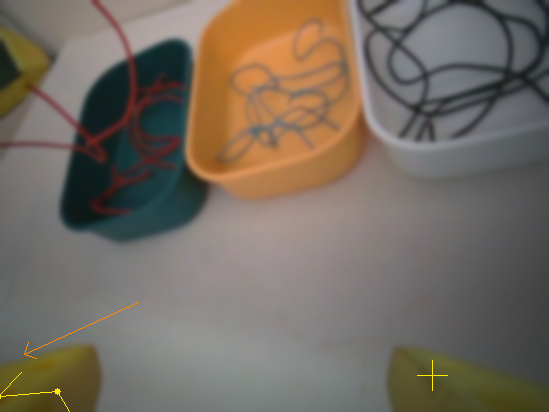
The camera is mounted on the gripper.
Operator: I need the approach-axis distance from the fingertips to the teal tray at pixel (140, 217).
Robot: 10.2 inches.
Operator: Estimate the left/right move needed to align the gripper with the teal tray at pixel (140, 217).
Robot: 3.9 inches left.
